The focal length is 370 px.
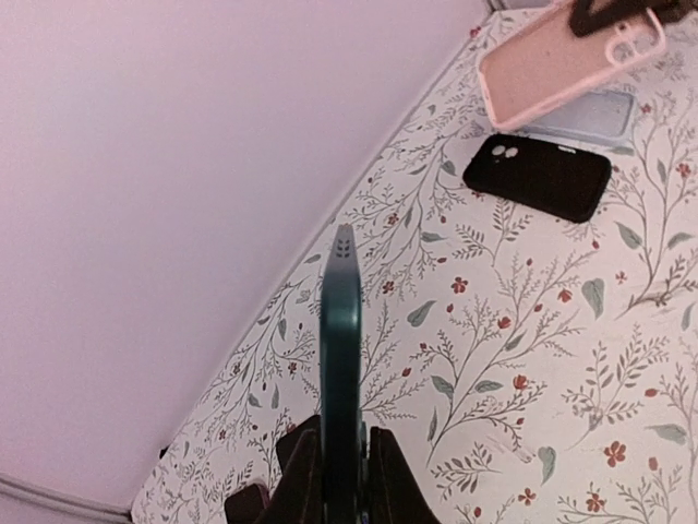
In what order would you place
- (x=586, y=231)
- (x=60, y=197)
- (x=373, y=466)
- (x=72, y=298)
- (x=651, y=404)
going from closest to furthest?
(x=373, y=466)
(x=651, y=404)
(x=586, y=231)
(x=60, y=197)
(x=72, y=298)

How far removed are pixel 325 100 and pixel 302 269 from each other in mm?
230

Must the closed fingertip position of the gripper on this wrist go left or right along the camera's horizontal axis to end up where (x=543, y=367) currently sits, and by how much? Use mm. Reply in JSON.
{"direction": "right", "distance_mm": 149}

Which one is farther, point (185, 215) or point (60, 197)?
point (185, 215)

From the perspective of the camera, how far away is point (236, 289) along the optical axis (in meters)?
0.496

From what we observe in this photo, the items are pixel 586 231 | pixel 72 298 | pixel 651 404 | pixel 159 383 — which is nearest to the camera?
pixel 651 404

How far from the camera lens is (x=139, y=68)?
1.102 feet

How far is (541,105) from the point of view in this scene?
230 mm

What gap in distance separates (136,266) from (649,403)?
0.525m

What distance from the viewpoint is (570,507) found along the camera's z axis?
17.9 centimetres

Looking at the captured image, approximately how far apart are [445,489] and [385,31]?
0.567 metres

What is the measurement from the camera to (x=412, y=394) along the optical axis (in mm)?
306

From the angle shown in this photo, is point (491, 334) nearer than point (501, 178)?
Yes

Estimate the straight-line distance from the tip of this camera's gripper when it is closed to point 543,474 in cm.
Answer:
20.3

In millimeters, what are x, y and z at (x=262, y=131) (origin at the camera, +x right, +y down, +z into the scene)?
(-105, -158, 444)

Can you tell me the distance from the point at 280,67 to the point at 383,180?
0.200m

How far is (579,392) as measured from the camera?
0.717ft

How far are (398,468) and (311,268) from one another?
0.421m

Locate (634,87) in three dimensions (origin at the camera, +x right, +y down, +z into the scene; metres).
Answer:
(0.316, -0.185, 0.294)

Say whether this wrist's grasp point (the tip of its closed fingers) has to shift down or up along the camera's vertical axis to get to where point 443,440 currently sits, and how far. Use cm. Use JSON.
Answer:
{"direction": "down", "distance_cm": 9.4}

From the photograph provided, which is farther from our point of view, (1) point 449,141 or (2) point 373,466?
(1) point 449,141

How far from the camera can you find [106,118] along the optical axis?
0.336 meters

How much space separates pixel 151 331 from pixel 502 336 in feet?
1.386

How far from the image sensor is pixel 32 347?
0.354 metres

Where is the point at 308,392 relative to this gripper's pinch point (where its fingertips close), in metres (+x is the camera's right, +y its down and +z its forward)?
(-0.041, 0.093, 0.285)

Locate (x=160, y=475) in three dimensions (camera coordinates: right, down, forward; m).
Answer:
(-0.290, 0.342, 0.466)

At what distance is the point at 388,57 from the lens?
0.501m
